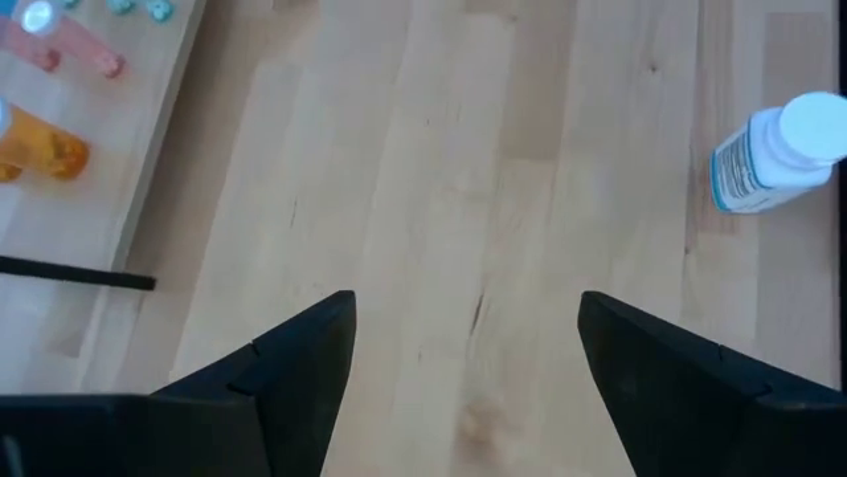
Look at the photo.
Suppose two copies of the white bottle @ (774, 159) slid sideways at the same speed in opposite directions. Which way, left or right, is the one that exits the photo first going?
right

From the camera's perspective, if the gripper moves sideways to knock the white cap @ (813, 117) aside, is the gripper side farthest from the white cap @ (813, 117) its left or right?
left

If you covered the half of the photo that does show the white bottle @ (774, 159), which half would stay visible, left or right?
left

